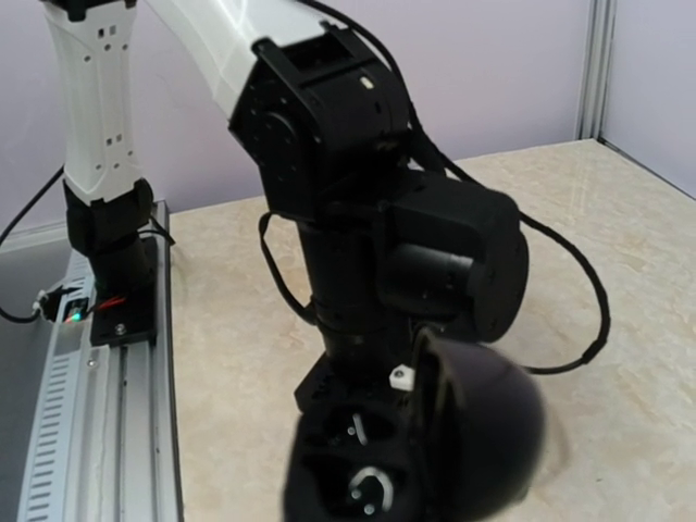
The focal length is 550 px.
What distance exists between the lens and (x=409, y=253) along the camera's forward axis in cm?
25.8

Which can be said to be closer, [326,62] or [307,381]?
[326,62]

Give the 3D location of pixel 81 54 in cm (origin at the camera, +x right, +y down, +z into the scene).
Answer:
(-20.2, -15.9, 39.0)

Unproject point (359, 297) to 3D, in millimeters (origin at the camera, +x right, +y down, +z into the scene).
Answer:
(9, 20, 304)

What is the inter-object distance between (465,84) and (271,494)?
2.247 ft

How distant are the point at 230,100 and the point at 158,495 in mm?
295

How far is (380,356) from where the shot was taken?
1.069 feet

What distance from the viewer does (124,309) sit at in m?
0.568

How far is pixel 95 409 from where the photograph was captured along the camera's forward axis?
0.462m

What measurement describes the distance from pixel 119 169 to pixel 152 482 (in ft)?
0.923

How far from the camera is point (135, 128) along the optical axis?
739 mm

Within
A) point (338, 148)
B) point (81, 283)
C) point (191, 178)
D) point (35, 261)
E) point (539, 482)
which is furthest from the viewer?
point (191, 178)

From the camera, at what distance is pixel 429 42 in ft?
2.588

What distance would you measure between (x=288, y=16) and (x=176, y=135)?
539 mm

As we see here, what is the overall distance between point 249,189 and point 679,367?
0.625m

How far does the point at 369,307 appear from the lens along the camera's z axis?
308mm

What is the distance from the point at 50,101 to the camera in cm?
68.2

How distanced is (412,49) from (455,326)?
64.1cm

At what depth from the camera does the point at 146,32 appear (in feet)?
2.215

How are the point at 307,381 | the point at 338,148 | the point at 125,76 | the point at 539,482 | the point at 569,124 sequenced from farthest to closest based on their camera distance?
1. the point at 569,124
2. the point at 125,76
3. the point at 539,482
4. the point at 307,381
5. the point at 338,148

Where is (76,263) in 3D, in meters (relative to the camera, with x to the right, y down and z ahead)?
(-0.343, 0.003, 0.675)

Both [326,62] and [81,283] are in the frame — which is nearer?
[326,62]

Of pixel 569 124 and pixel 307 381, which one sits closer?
pixel 307 381
